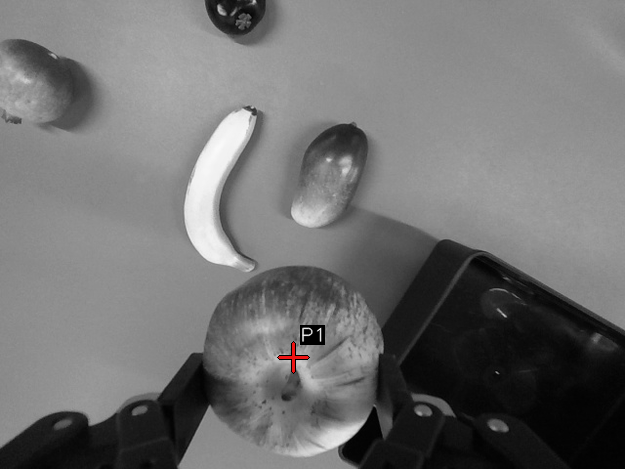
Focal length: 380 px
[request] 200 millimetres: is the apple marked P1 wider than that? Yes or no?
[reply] No
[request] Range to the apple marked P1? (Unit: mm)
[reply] ~129 millimetres
